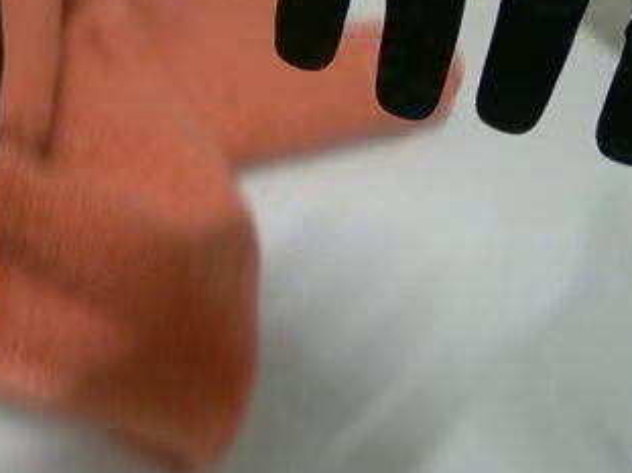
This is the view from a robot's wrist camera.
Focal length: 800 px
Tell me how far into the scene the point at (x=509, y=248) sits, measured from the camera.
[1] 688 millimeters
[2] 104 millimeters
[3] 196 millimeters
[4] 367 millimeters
4

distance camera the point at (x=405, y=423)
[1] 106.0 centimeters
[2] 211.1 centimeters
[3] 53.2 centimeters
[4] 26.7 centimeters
4

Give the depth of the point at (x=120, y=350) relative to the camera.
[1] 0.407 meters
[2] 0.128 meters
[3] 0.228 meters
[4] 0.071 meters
3

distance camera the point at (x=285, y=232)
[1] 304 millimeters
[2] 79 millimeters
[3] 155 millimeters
1

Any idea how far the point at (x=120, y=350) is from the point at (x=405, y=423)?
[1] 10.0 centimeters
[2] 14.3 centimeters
1

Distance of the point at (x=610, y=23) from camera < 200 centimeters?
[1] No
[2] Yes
2

